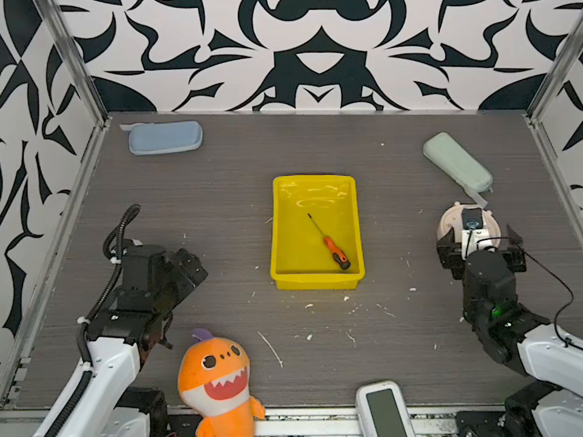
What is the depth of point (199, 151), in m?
1.150
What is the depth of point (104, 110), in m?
1.270
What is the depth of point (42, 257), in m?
1.029
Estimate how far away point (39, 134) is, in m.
1.007
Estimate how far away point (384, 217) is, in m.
1.032
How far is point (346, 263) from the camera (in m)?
0.939
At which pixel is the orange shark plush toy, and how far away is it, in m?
(213, 373), 0.741 m
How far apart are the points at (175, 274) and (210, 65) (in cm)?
58.2
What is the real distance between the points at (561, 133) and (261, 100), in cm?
78.7
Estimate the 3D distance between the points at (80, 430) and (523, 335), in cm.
55.4
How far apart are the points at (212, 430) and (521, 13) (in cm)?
105.7
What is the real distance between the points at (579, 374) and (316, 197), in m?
0.615
